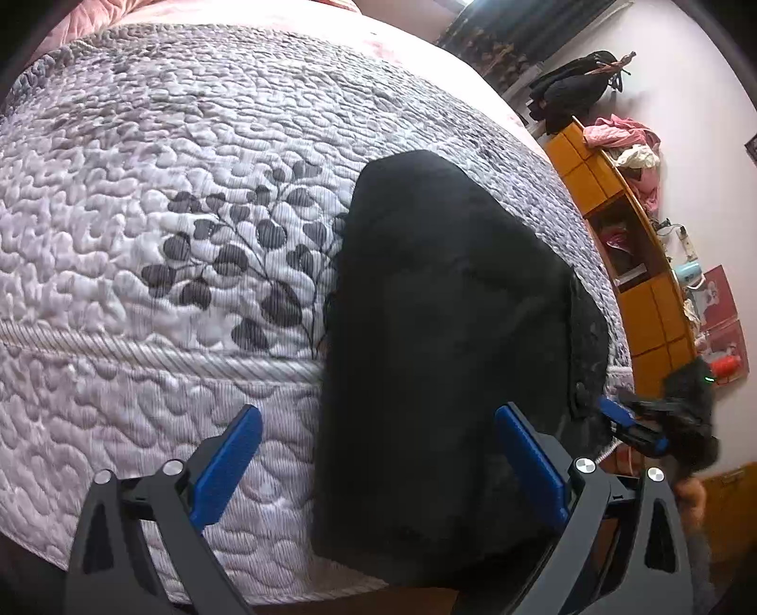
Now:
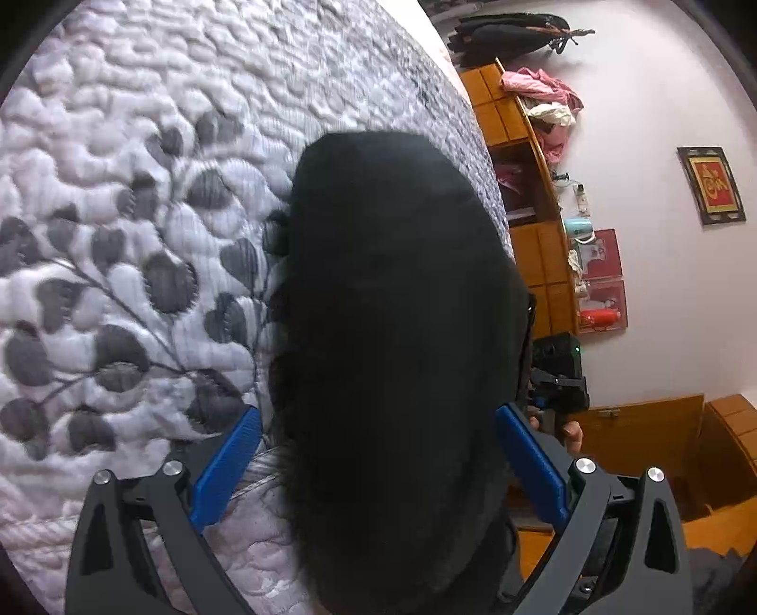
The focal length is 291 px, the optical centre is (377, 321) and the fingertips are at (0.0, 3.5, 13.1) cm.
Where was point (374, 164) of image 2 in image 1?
[388, 174]
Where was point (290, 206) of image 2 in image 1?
[349, 207]
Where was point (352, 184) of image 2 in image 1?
[376, 185]
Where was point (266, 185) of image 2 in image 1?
[337, 199]
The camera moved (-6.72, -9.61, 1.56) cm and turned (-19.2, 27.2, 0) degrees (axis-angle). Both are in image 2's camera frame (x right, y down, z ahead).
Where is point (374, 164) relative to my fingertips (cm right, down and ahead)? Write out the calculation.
Same point in image 1: (388, 174)
Lens distortion: too large to triangulate
Estimated depth ≈ 11.2 cm
Right of the camera ≈ -0.2 cm
Down from the camera ≈ -6.8 cm
Offset = (right, down, depth) - fingertips = (-0.2, -6.8, 11.2) - (0.0, 3.5, 13.1) = (-0.2, -10.3, -1.9) cm
Would closing now pinch that exact spot? no
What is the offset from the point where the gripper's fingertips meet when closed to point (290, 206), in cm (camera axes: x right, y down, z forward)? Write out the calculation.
Same point in image 1: (349, 207)
Lens distortion: small
Corrected for the turn = (349, 207) rotated by (19.2, -27.2, 0) degrees = (158, 25)
Parallax in y = 25 - 206 = -181 px
Pixels from centre = 25 - 321 = -296 px
Depth = (focal length × move down - pixels from centre × move ahead) / parallax = (291 × (-9.61) - (-296) × 1.56) / (-181) = (-2796.51 - (-461.76)) / (-181) = -2334.75 / (-181) = 12.9 cm
Right of the camera ≈ -4.2 cm
Down from the camera ≈ -5.6 cm
Offset = (right, down, depth) - fingertips = (-4.2, -5.6, 12.9) - (0.0, 3.5, 13.1) = (-4.2, -9.1, -0.2) cm
Would closing now pinch that exact spot? no
